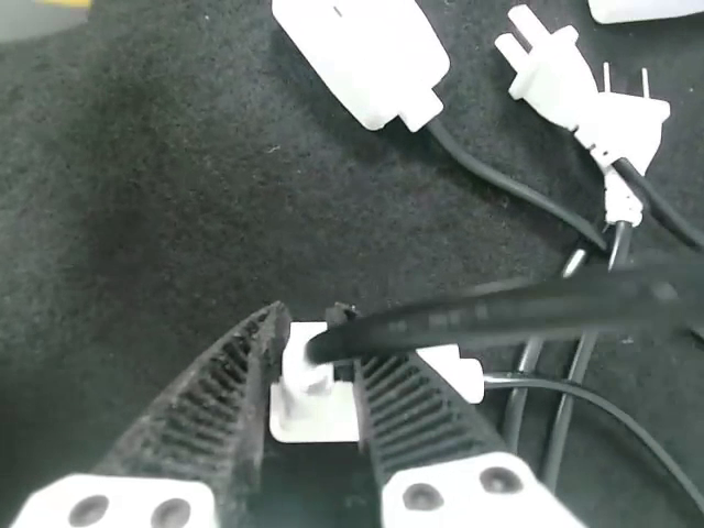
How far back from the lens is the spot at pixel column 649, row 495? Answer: 148 millimeters
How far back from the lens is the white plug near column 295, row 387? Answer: 117 millimeters
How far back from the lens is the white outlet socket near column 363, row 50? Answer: 135 millimeters
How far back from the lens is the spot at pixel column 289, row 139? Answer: 150 millimeters
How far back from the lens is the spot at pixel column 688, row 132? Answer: 161 millimeters
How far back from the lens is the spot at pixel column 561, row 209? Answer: 148 millimeters
